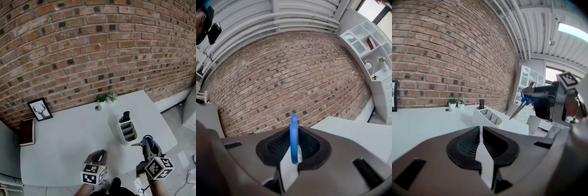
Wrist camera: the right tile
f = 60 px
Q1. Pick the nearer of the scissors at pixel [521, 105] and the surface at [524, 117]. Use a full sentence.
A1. Measured from the camera, the closer of the scissors at pixel [521, 105] and the surface at [524, 117] is the scissors at pixel [521, 105].

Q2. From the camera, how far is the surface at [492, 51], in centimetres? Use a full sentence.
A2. Along the camera's viewing axis, the surface at [492, 51] is 73.8cm out.

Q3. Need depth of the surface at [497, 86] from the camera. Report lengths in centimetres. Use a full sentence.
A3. The surface at [497, 86] has a depth from the camera of 111.5cm.

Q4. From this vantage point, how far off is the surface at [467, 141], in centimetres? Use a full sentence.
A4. Looking through the camera, the surface at [467, 141] is about 6.5cm away.

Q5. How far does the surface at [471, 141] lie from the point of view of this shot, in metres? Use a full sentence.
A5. The camera sees the surface at [471, 141] at a depth of 0.073m.

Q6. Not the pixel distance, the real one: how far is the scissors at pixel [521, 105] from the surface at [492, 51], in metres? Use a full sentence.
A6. The straight-line distance between the scissors at pixel [521, 105] and the surface at [492, 51] is 0.895m.

